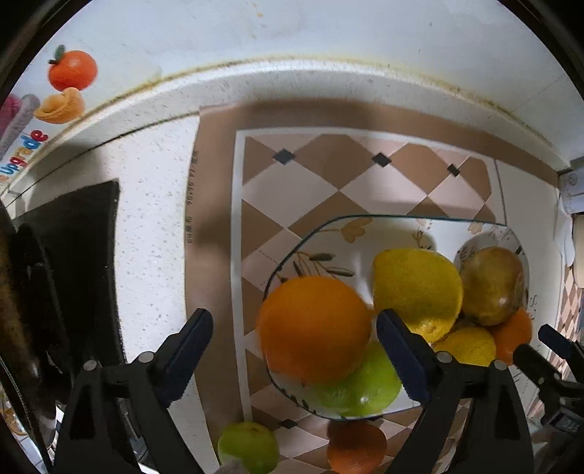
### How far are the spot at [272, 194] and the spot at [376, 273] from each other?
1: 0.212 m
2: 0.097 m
2

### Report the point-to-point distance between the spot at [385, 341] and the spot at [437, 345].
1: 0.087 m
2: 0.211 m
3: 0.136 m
1

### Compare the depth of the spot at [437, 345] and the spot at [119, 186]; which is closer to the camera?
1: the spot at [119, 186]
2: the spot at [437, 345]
2

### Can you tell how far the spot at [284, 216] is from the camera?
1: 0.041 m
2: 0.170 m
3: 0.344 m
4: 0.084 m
2

